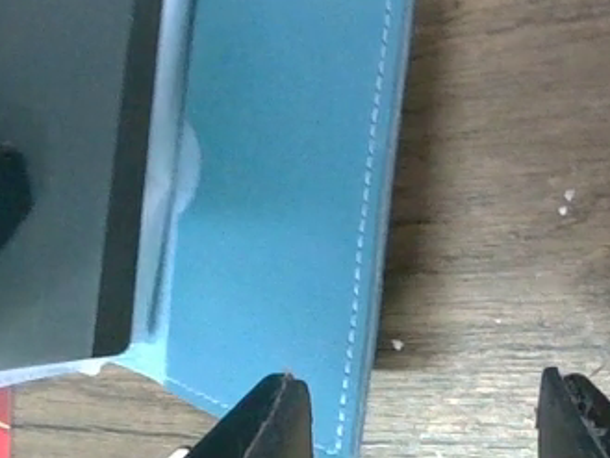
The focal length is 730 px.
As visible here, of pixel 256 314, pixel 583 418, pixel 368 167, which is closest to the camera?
pixel 583 418

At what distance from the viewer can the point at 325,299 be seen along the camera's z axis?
0.142 m

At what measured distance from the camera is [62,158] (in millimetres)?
153

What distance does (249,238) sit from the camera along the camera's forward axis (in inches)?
6.11

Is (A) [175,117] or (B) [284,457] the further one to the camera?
(A) [175,117]

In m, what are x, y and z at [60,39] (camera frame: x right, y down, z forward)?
(-0.048, -0.038, 0.148)

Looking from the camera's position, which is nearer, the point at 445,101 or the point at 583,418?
the point at 583,418

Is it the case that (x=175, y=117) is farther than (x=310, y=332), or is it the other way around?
(x=175, y=117)

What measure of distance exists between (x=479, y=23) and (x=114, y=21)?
0.075m

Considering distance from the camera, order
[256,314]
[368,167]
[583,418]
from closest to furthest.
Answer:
1. [583,418]
2. [368,167]
3. [256,314]

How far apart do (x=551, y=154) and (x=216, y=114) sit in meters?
0.072

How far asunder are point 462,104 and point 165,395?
105 millimetres

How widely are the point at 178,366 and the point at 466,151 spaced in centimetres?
8.0

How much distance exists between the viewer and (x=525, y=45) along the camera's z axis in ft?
0.445

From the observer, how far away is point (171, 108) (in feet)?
0.546

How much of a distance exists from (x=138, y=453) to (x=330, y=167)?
101 mm

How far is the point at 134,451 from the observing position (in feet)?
0.650

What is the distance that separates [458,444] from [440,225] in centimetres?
4.6

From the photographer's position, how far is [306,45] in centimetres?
14.3

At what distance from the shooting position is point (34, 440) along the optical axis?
217 mm

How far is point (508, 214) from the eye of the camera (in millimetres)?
141

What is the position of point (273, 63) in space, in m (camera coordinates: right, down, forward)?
(-0.006, -0.034, 0.149)

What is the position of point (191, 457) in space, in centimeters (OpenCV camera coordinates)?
(-1.1, 2.2, 7.4)
